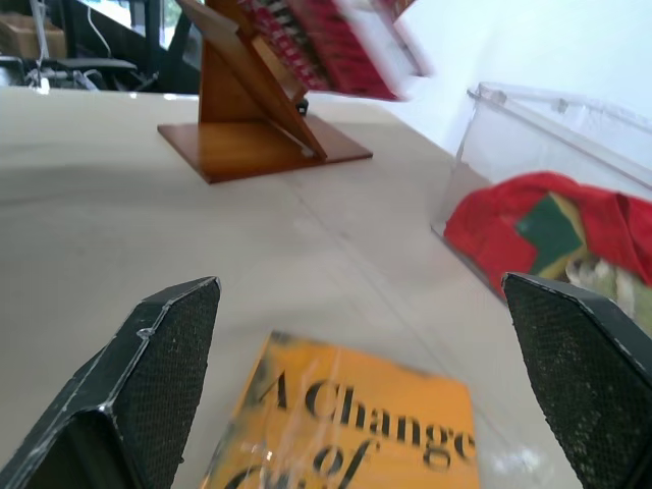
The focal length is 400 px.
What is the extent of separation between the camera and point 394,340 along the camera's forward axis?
0.357 metres

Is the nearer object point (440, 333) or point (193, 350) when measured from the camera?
point (193, 350)

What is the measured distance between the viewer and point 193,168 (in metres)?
0.525

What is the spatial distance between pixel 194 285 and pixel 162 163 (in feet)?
1.577

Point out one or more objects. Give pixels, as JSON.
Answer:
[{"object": "bright window", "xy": [131, 11]}]

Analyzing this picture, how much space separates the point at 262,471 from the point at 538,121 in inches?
14.98

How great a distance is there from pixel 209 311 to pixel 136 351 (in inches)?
1.32

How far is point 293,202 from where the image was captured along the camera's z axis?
0.509 meters

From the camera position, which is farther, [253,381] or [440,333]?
[440,333]

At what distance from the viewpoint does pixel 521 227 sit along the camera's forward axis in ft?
1.353

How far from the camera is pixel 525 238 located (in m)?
0.408

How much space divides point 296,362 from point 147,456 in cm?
23.1

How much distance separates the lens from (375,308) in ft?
1.270

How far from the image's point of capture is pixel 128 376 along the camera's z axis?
0.060m

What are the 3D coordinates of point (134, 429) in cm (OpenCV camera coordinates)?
(-2.9, 2.8, 6.1)

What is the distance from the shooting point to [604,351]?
0.066 metres

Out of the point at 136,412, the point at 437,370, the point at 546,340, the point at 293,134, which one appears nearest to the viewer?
the point at 136,412

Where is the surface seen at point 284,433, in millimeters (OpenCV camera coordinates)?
(-23, 117, 245)
